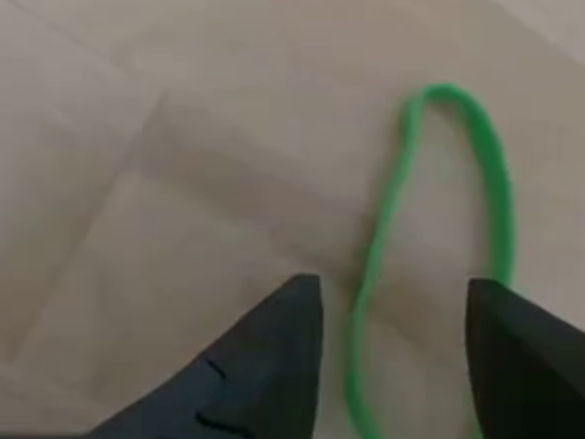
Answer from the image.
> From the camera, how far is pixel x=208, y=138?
About 10 centimetres
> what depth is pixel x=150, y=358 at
About 10 centimetres
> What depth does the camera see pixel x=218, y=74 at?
About 10 centimetres
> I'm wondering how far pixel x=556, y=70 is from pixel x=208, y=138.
About 6 centimetres
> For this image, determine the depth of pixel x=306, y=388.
About 8 centimetres
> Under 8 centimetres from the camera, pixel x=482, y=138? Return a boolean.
False
